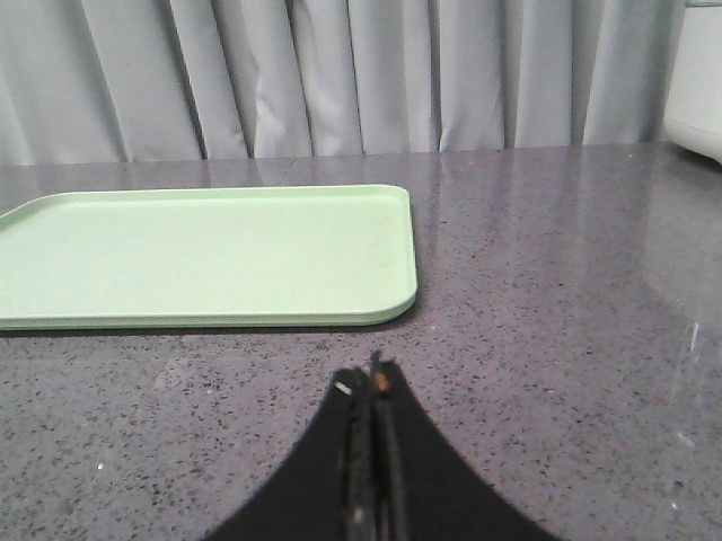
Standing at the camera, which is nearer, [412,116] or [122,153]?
[412,116]

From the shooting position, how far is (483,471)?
218 millimetres

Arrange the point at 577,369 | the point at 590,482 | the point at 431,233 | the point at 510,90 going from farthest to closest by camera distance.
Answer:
1. the point at 510,90
2. the point at 431,233
3. the point at 577,369
4. the point at 590,482

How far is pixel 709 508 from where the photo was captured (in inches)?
7.75

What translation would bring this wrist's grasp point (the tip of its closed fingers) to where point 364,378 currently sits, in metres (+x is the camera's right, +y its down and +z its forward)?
(-0.001, -0.008, -0.005)

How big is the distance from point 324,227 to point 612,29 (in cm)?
44.8

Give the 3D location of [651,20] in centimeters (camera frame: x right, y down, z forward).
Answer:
(35.0, -28.2, 66.6)

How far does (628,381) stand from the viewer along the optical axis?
0.873ft

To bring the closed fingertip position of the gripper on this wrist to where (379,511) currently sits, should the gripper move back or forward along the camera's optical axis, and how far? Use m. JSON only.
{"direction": "back", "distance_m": 0.034}

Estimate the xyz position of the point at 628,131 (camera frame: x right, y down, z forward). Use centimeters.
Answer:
(34.8, -16.2, 71.8)

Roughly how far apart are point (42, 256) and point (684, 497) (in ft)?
1.479

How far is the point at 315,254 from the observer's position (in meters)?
0.425

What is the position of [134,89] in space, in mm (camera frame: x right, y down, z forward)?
(-293, -221, 736)

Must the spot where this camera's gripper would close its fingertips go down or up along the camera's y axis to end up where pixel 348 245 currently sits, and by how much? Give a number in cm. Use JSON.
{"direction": "up", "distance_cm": 4.2}

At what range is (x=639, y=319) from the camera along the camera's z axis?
0.318 metres

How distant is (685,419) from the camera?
0.239 meters

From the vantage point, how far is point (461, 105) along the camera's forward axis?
27.83 inches

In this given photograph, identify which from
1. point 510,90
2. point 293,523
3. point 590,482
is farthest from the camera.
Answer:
point 510,90

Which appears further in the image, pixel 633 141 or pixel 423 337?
pixel 633 141

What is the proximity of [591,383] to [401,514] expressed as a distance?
22.9cm

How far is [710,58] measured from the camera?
1.793ft

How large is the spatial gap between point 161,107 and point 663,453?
2.317ft

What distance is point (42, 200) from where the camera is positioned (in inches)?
22.09

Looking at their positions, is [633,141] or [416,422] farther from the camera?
[633,141]

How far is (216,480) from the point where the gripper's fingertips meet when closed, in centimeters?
13.3

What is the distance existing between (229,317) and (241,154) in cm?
49.2

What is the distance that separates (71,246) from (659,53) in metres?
0.683
